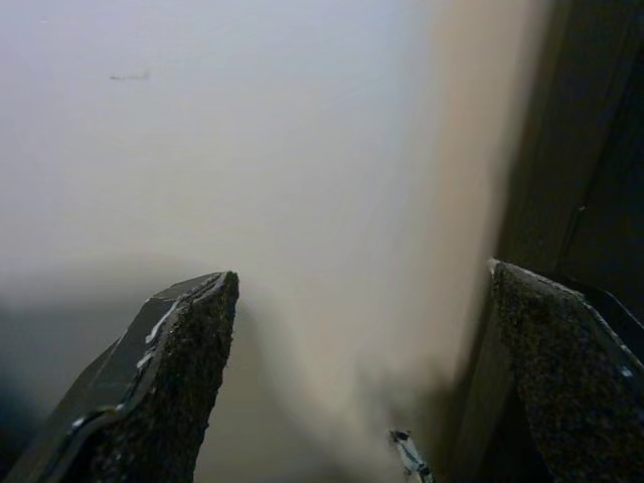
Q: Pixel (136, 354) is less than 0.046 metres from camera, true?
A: nope
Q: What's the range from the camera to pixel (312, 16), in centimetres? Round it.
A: approx. 23 centimetres
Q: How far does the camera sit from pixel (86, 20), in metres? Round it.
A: approx. 0.22 metres
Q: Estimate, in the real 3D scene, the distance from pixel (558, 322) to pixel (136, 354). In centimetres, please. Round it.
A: approx. 8 centimetres
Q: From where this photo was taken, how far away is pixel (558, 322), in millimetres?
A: approx. 78 millimetres
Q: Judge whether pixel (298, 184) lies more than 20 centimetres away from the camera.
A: yep
